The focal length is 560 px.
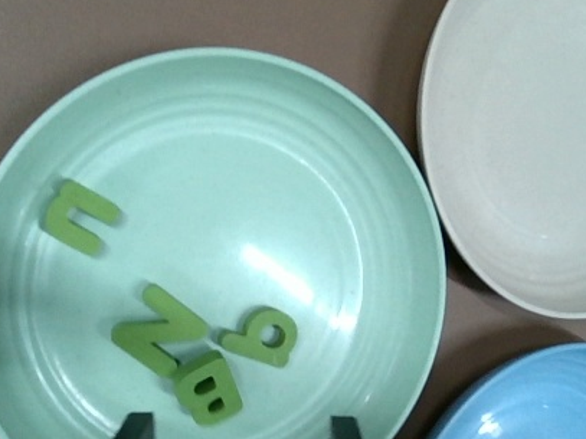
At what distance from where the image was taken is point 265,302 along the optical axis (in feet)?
0.824

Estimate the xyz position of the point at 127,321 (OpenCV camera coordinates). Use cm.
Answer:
(-6.9, 4.3, 23.0)

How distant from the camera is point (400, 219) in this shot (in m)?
0.255

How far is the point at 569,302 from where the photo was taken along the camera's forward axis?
0.295m

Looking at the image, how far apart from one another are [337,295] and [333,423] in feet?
0.367

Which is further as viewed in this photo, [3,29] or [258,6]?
[258,6]

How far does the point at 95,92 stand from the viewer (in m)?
0.203

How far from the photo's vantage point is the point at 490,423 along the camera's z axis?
11.68 inches

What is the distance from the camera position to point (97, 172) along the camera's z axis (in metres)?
0.221

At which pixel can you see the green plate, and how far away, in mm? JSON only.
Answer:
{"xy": [388, 186], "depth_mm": 251}

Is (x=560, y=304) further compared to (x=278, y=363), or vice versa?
(x=560, y=304)

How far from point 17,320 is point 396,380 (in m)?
0.165

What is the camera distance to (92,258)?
225 millimetres

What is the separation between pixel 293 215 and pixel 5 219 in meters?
0.118

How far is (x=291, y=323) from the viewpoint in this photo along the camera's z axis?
249mm

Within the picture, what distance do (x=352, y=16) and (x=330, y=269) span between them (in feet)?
0.389

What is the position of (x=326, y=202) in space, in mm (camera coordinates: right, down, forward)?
(15, -8, 256)

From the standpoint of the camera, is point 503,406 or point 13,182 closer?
point 13,182
